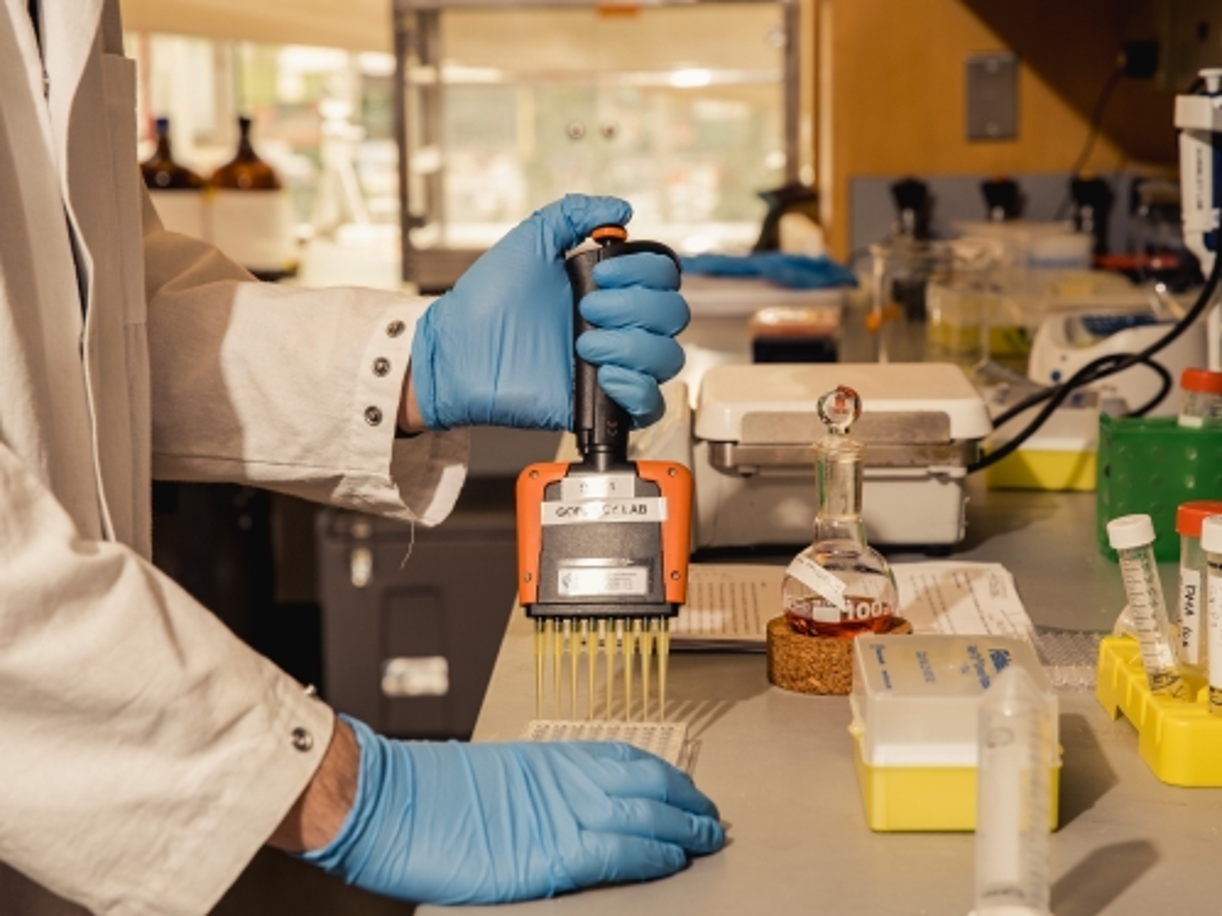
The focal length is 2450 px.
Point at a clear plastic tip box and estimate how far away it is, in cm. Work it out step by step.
Pixel: (931, 726)
Edge pixels: (899, 829), (958, 638)
Span in pixels = √((958 - 899)² + (829 - 638)²) = 200 px
Actual span ≈ 10.9 cm
Distance = focal length × actual span / span in pixels = 2450 × 10.9 / 200 = 133.5 cm
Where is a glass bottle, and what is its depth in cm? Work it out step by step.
Pixel: (838, 544)
Edge pixels: (838, 635), (841, 385)
Span in pixels = √((841 - 838)² + (635 - 385)²) = 250 px
Actual span ≈ 15.9 cm
Distance = focal length × actual span / span in pixels = 2450 × 15.9 / 250 = 155.8 cm
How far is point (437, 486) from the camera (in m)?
1.710
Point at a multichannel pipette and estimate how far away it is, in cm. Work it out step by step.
Pixel: (601, 544)
Edge pixels: (601, 716), (606, 226)
Span in pixels = √((606 - 601)² + (716 - 226)²) = 490 px
Actual span ≈ 29.0 cm
Distance = focal length × actual span / span in pixels = 2450 × 29.0 / 490 = 145.0 cm
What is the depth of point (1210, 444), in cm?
180.0
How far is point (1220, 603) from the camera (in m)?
1.348
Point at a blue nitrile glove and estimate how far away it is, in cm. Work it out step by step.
Pixel: (513, 821)
Edge pixels: (302, 855), (713, 816)
Span in pixels = √((713 - 302)² + (855 - 816)²) = 413 px
Actual span ≈ 21.9 cm
Distance = focal length × actual span / span in pixels = 2450 × 21.9 / 413 = 129.9 cm
